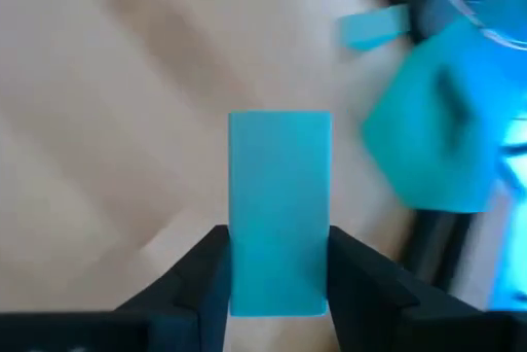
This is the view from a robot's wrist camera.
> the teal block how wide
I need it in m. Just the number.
0.028
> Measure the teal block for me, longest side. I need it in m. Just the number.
0.058
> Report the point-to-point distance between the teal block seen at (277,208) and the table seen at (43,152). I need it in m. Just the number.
0.149
